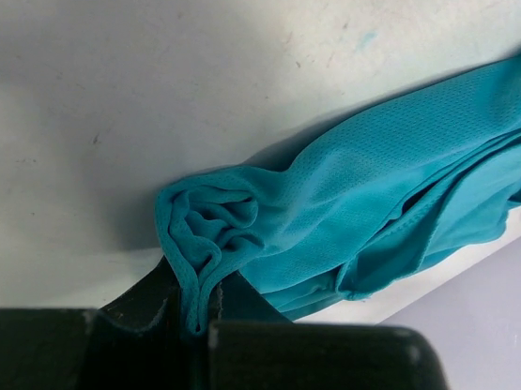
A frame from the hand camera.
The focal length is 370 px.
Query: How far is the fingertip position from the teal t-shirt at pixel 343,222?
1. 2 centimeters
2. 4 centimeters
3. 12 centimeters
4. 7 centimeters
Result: 4. 7 centimeters
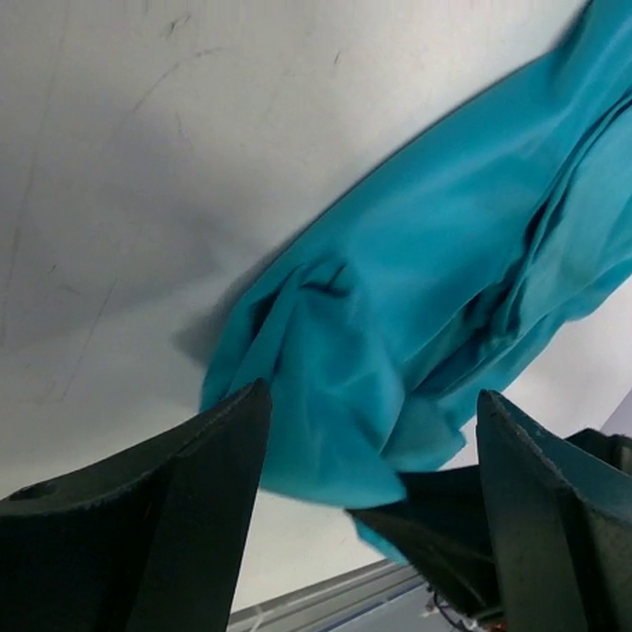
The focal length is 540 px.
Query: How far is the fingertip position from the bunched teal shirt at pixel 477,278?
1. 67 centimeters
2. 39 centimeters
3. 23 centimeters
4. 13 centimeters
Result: 4. 13 centimeters
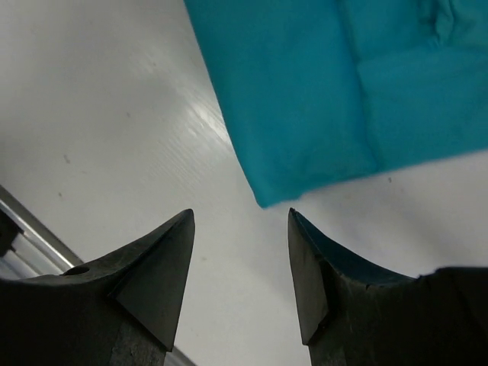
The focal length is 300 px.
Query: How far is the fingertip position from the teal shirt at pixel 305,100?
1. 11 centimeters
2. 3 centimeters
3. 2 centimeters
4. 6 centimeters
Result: 1. 11 centimeters
